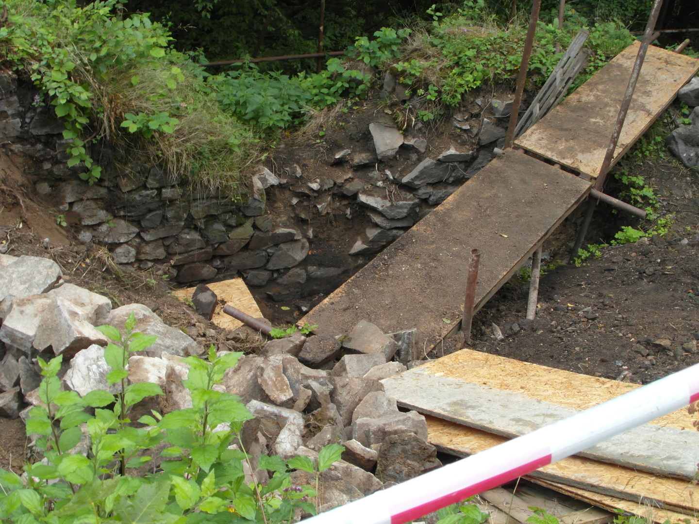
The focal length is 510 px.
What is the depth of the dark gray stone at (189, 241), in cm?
457.0
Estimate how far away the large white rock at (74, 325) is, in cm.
239.1
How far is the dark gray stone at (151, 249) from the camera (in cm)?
447.7
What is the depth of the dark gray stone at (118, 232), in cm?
429.3
